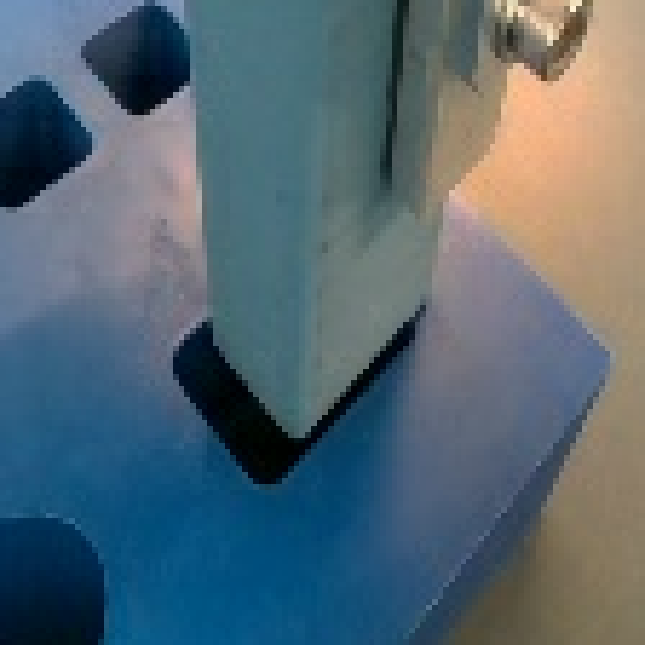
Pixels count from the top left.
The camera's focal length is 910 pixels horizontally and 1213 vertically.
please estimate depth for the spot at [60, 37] 8.1 inches
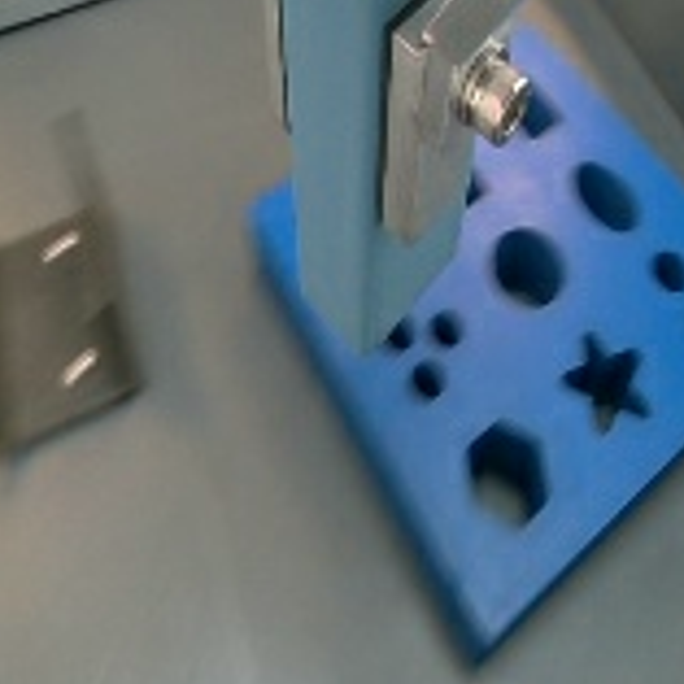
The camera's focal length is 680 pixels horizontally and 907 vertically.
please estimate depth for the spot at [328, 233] 5.9 inches
